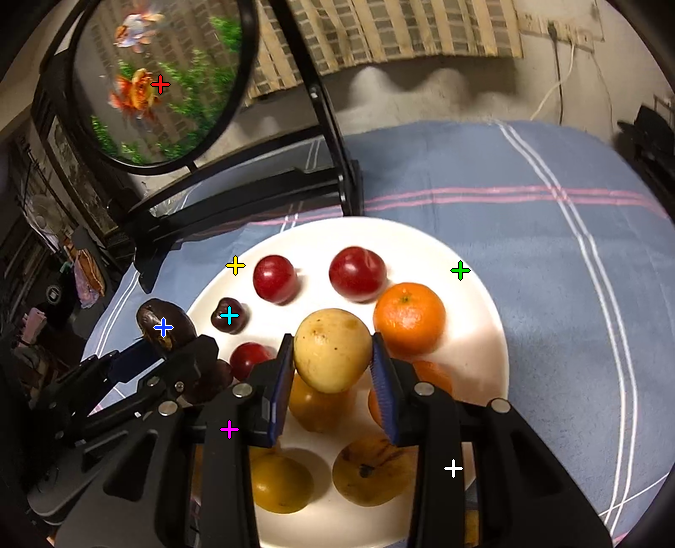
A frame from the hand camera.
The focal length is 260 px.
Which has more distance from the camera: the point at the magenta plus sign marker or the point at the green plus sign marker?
the point at the green plus sign marker

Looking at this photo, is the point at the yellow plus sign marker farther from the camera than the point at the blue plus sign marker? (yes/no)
yes

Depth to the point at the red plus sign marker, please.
170 millimeters

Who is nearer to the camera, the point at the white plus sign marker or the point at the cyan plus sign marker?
the point at the white plus sign marker

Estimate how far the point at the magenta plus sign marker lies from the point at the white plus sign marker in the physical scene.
58 millimeters

